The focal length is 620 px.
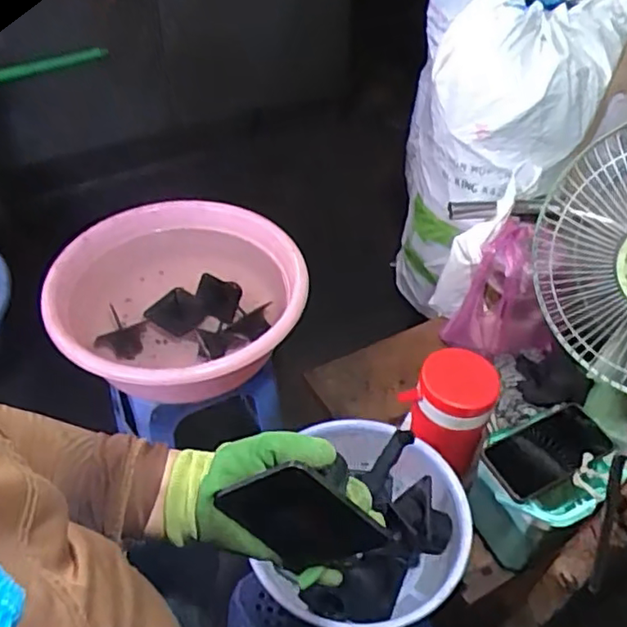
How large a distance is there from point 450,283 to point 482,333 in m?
0.104

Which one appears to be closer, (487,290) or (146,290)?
(487,290)

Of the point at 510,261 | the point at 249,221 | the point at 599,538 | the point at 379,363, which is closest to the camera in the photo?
the point at 599,538

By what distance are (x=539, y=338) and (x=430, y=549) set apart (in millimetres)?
429

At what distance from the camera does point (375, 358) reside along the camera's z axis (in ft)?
3.579

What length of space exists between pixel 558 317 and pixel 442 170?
611mm

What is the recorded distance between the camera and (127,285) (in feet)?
3.917

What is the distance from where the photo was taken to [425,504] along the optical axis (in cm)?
75.3

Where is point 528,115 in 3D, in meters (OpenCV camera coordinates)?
(0.386, -0.355, 1.119)

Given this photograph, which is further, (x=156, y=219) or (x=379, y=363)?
(x=156, y=219)

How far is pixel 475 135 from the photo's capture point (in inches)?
46.48

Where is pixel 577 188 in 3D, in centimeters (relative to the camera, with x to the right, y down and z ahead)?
(31.9, -15.1, 75.3)

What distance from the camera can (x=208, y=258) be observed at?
3.918 feet

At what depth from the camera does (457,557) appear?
69.6 cm

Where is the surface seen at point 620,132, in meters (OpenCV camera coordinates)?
(0.370, -0.219, 0.751)

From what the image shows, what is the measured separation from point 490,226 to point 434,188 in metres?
0.374

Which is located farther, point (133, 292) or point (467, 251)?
point (133, 292)

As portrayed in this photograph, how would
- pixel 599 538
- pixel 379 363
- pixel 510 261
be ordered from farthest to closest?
pixel 379 363, pixel 510 261, pixel 599 538

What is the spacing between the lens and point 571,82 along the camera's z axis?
110.2 centimetres

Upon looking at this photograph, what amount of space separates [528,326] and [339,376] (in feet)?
1.078

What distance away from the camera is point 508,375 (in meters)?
0.990

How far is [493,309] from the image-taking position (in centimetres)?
102.8

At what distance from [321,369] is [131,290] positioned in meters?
0.404
